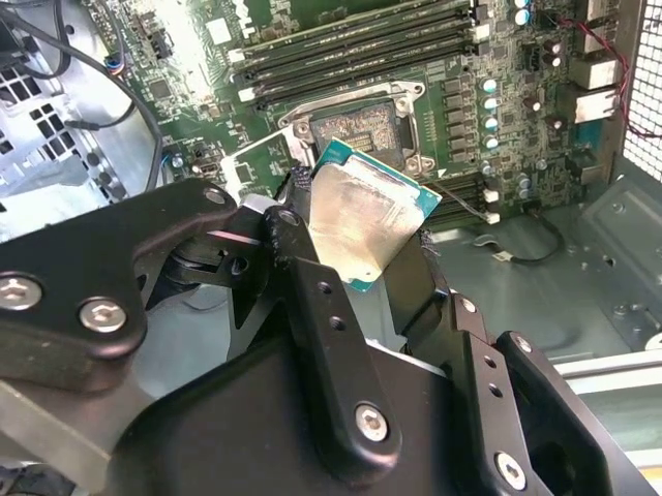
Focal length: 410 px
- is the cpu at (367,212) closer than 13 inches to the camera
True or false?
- True
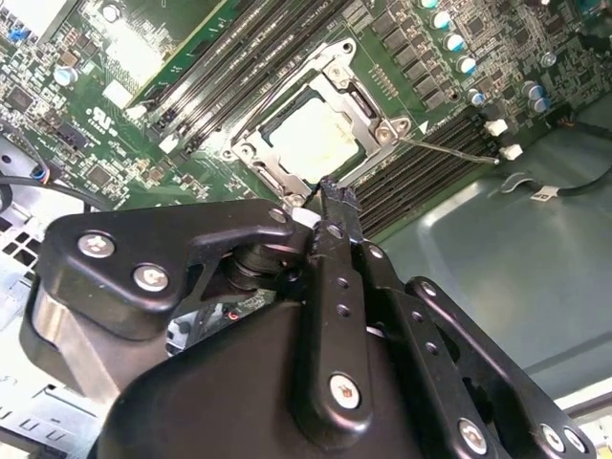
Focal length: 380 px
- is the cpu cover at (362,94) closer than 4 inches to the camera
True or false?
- False
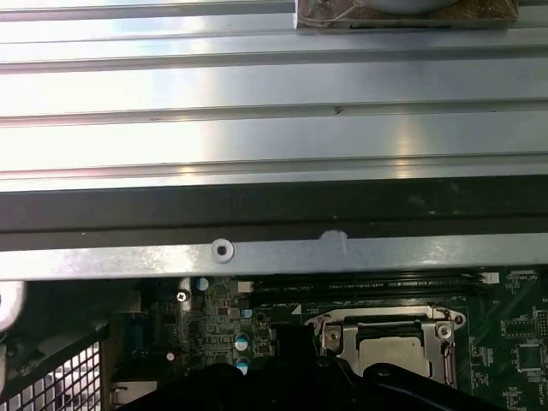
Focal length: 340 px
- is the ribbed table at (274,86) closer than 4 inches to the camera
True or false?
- False
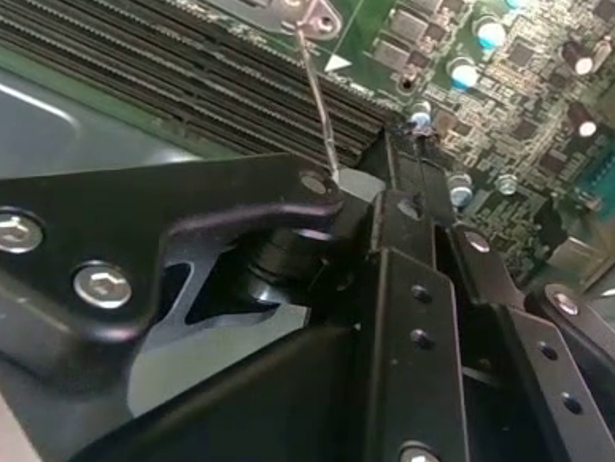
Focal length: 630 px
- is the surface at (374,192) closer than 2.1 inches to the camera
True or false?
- False
